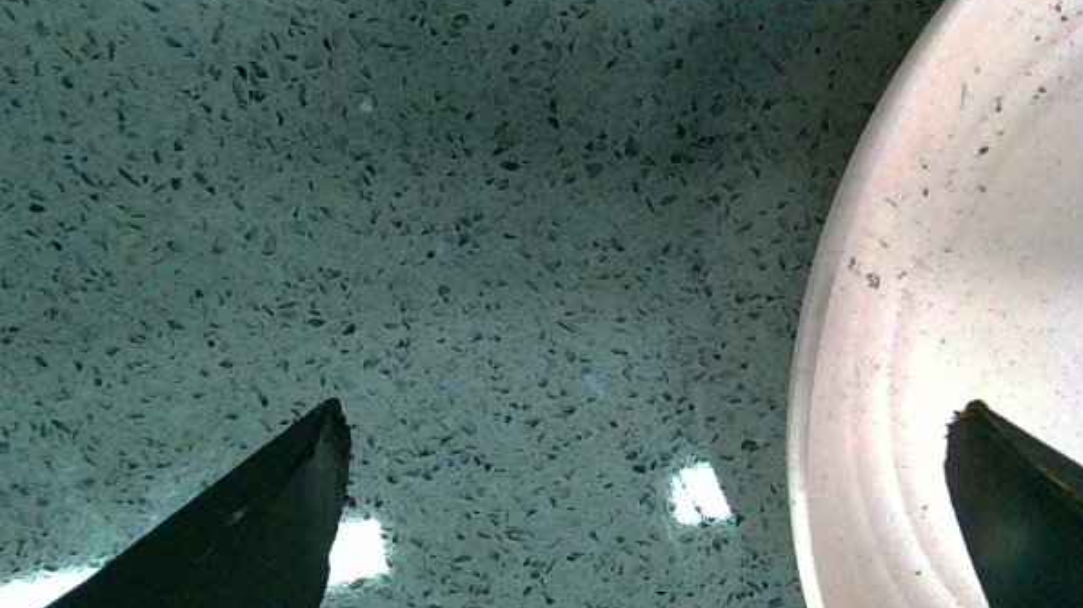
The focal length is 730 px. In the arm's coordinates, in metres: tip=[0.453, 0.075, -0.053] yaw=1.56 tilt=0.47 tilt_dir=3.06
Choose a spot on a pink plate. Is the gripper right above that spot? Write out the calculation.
Pink plate: at (1016, 302)
Where the gripper would land: (618, 377)
Gap right in the image ≈ 0.078 m
Gap up in the image ≈ 0.016 m
Image right, in the arm's axes = (cos(yaw), sin(yaw)) = (cos(1.56), sin(1.56)) = (0.011, 1.000)
Image up, in the arm's axes = (-sin(yaw), cos(yaw)) = (-1.000, 0.011)
Move = gap right × image right + gap up × image up = 0.078 × (0.011, 1.000) + 0.016 × (-1.000, 0.011) = (-0.015, 0.078) m
New position = tip + move = (0.453, 0.075) + (-0.015, 0.078) = (0.438, 0.153) m
Length of the move = √((-0.015)² + 0.078²) = 0.079 m
Lined up (within 0.02 m)? 0.079 ≥ 0.02, so no
